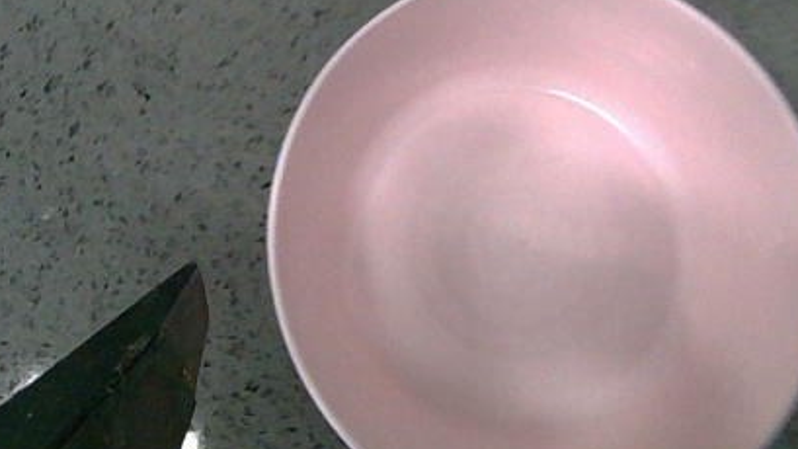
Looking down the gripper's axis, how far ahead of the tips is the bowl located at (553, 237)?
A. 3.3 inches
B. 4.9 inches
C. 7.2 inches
A.
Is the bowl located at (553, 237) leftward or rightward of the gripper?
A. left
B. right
B.
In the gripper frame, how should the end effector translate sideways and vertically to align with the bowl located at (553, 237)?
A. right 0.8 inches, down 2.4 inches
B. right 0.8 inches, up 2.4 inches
A.
